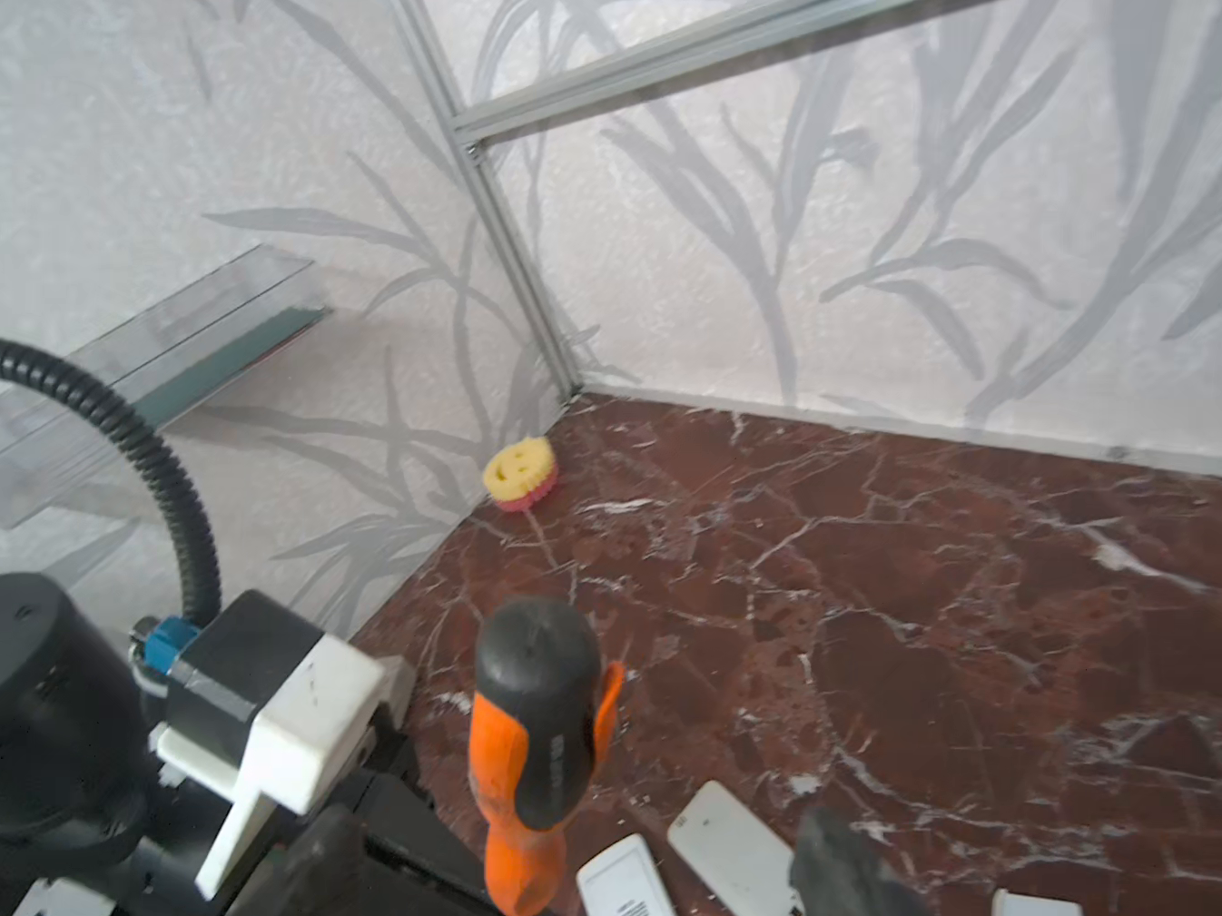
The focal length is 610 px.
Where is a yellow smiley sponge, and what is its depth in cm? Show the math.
Pixel: (523, 469)
Edge pixels: (489, 492), (555, 459)
Span in pixels = √((555 − 489)² + (492 − 459)²) = 74 px
True span ≈ 9.7 cm
Distance = focal length × true span ÷ span in pixels = 610 × 9.7 ÷ 74 = 80.0 cm
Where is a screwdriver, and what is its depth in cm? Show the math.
Pixel: (547, 685)
Edge pixels: (468, 754), (598, 763)
Span in pixels = √((598 − 468)² + (763 − 754)²) = 130 px
True span ≈ 2.8 cm
Distance = focal length × true span ÷ span in pixels = 610 × 2.8 ÷ 130 = 13.1 cm
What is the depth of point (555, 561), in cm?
72.9
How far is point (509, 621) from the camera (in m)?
0.13
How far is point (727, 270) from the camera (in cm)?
72.0
